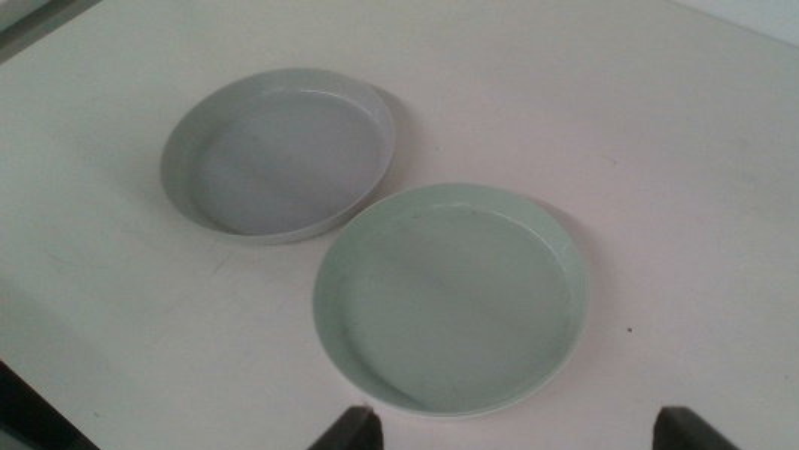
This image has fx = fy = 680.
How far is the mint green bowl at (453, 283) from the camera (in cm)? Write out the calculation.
True size ≈ 18.2 cm
Edge pixels: (313, 300), (587, 300)
Apparent size = 587 − 313 = 274 px
Distance from the camera = focal length × true size ÷ apparent size = 680 × 18.2 ÷ 274 = 45.2 cm
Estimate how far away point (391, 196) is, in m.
0.50
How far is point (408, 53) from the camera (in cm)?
61.0
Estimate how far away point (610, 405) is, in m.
0.42
